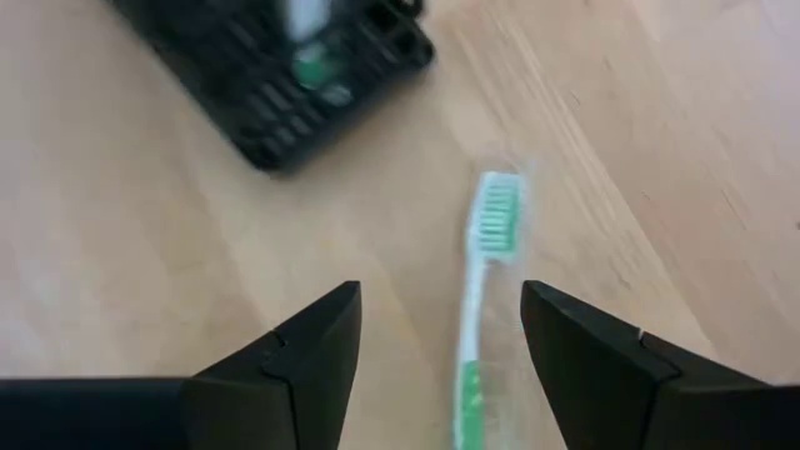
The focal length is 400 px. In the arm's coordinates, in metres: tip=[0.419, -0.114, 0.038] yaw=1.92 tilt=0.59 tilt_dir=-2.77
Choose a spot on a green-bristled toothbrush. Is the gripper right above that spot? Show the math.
Green-bristled toothbrush: at (480, 288)
Spot straight below the gripper: (433, 300)
Gap right in the image ≈ 0.017 m
Gap up in the image ≈ 0.006 m
Image right, in the arm's axes = (cos(yaw), sin(yaw)) = (cos(1.92), sin(1.92)) = (-0.342, 0.940)
Image up, in the arm's axes = (-sin(yaw), cos(yaw)) = (-0.940, -0.342)
Move = gap right · image right + gap up · image up = 0.017 · (-0.342, 0.940) + 0.006 · (-0.940, -0.342) = (-0.011, 0.014) m
Goal = tip + move = (0.419, -0.114) + (-0.011, 0.014) = (0.408, -0.100) m
Length of the move = √((-0.011)² + 0.014²) = 0.018 m
Lined up (within 0.02 m)? 0.018 < 0.02, so yes
